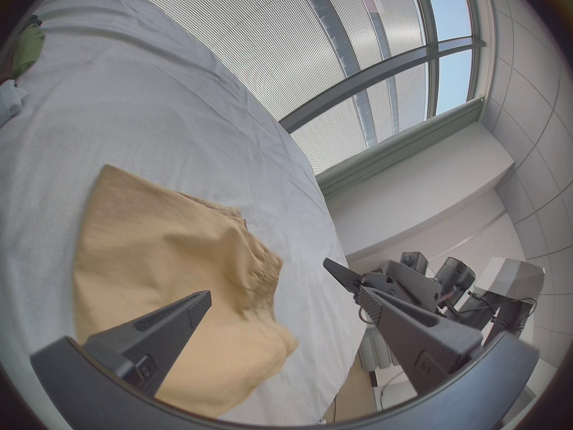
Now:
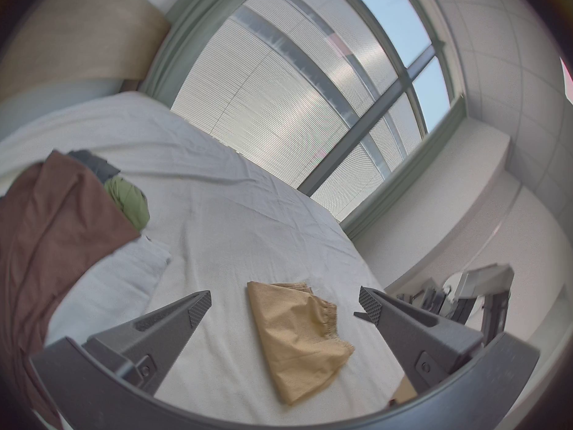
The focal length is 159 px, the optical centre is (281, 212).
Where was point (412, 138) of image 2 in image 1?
[413, 115]
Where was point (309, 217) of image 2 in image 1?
[279, 148]
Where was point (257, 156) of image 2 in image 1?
[237, 69]
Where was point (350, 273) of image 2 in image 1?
[315, 226]
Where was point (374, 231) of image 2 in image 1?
[347, 196]
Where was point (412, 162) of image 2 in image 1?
[409, 138]
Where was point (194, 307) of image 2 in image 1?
on the gripper
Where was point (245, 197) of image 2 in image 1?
[191, 81]
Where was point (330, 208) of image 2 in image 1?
[308, 156]
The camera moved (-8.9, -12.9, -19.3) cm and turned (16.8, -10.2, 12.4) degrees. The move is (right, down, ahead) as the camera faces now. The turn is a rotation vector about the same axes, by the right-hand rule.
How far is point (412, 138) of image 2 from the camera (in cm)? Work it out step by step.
In image 1: (413, 115)
Lens distortion: too large to triangulate
Depth by eye ≈ 144.8 cm
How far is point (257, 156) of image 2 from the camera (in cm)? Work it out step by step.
In image 1: (237, 69)
Lens distortion: too large to triangulate
Depth by eye ≈ 127.2 cm
